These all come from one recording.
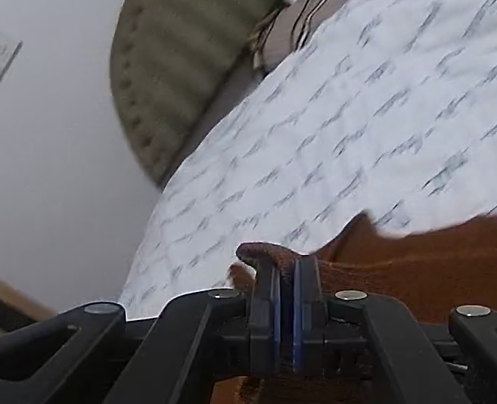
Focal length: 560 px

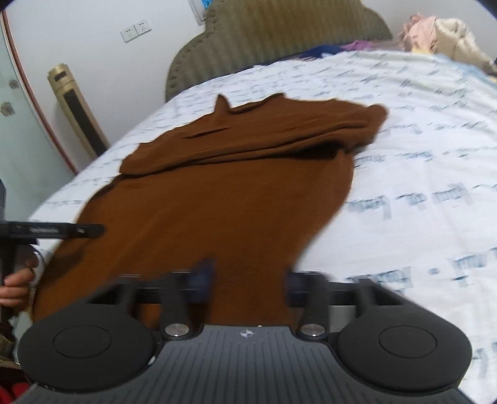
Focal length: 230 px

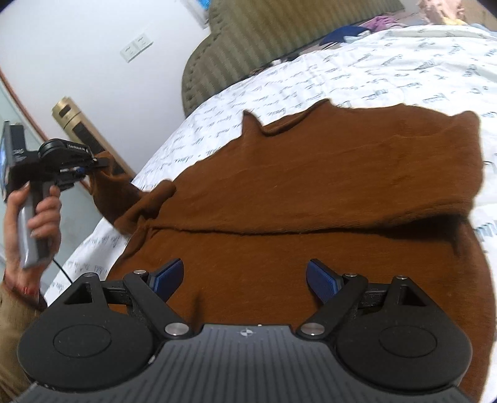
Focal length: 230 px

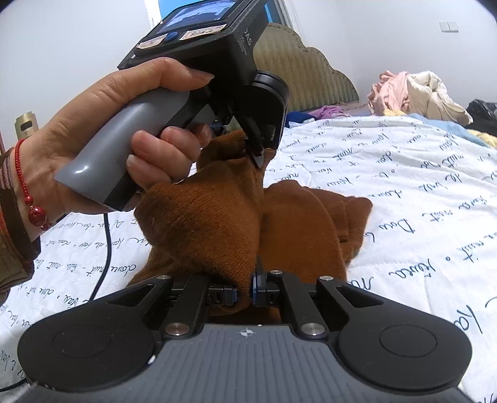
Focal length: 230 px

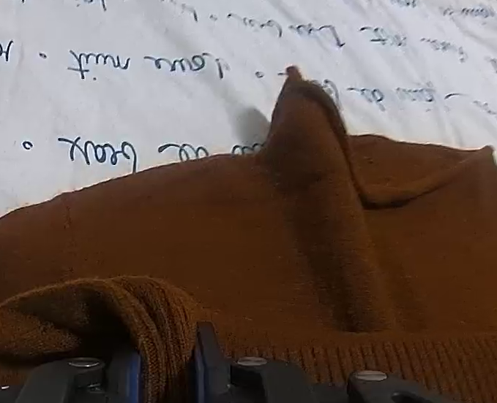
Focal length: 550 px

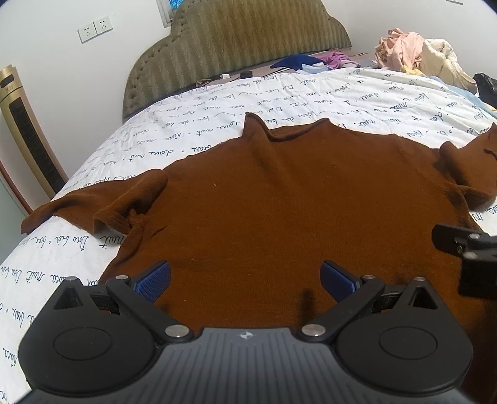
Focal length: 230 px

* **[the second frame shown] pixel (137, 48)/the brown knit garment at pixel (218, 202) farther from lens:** pixel (137, 48)
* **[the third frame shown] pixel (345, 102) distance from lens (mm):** 305
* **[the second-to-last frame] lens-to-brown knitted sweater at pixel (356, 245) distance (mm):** 226
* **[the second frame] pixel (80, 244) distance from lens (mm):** 257
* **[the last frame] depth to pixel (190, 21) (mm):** 927
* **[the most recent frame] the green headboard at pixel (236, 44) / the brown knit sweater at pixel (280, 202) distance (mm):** 1313
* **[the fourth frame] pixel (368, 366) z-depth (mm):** 38
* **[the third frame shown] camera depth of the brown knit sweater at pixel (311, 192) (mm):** 201
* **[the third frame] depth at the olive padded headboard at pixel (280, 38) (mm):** 1063
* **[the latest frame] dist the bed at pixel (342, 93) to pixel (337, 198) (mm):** 392
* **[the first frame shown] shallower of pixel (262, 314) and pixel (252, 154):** pixel (262, 314)
